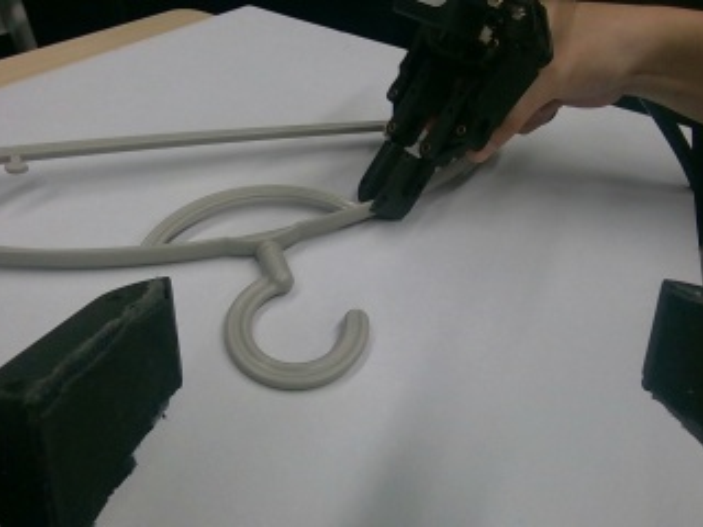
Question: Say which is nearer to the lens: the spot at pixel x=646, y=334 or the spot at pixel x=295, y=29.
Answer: The spot at pixel x=646, y=334

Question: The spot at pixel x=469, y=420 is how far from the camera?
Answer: 20.1 cm

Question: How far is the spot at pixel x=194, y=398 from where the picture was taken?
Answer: 19.8 cm

